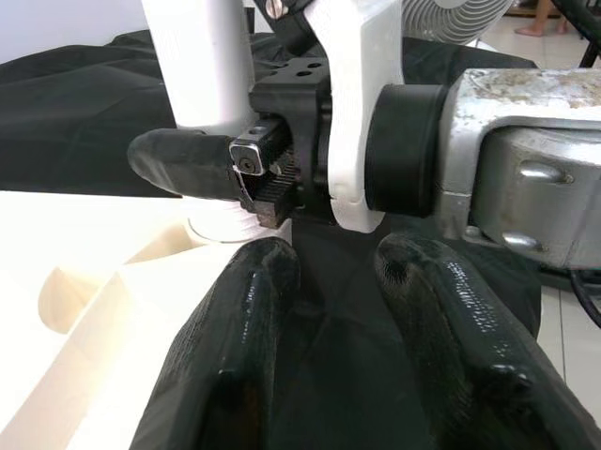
Find the distance between pixel column 167, row 137 and the camera. Give it in metres. Reply in plain English.
Answer: 0.150 m or so.
Find the distance between pixel column 328, row 98 and the camera. Give it in metres. Reply in plain English.
Answer: 0.118 m or so.
Find the distance between pixel column 558, row 81 and the camera. Give it in metres. Reply in plain English.
Answer: 0.097 m or so.
